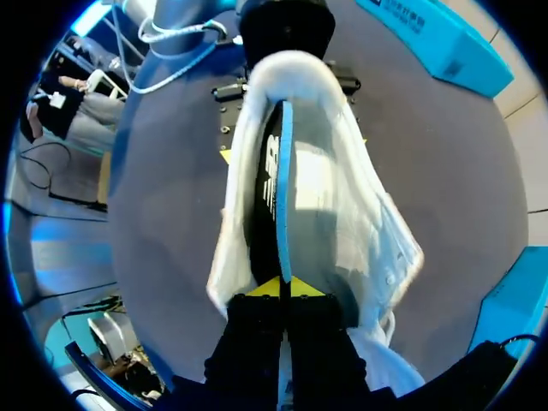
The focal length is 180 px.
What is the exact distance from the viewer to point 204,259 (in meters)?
0.187

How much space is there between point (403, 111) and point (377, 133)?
6.5cm

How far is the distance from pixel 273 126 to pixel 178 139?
182mm

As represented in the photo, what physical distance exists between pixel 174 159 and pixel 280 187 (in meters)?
0.192

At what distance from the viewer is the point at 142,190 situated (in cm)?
20.6

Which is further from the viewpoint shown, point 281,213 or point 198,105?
point 198,105

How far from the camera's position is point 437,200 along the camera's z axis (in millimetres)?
163

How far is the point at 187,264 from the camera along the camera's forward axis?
7.43 inches

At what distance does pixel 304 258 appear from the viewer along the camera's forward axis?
156 millimetres

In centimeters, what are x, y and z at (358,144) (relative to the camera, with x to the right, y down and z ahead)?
(4.4, -4.0, 9.8)

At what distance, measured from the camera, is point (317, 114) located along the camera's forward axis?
10.3 centimetres

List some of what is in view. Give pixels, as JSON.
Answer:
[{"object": "black insole", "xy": [267, 171]}]

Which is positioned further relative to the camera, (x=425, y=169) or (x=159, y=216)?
(x=159, y=216)

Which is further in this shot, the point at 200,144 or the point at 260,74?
the point at 200,144

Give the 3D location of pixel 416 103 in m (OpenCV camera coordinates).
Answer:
(0.188, -0.155, 0.173)

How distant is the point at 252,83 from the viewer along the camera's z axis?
0.072 meters

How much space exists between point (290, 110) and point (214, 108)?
170 millimetres

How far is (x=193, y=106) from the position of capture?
0.207 meters
